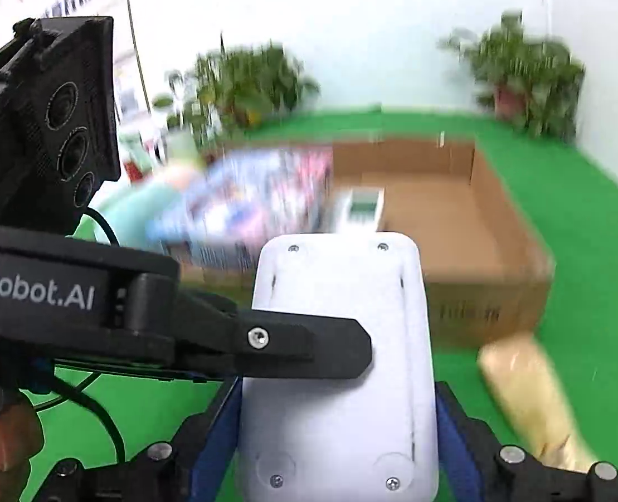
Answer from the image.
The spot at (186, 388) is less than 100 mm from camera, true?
No
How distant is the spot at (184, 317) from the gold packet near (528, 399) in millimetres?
198 mm
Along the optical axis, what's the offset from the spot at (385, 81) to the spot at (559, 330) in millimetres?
-827 mm
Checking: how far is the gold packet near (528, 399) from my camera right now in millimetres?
161 mm
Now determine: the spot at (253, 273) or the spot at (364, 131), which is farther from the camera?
The spot at (364, 131)
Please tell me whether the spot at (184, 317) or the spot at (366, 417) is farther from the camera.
The spot at (366, 417)
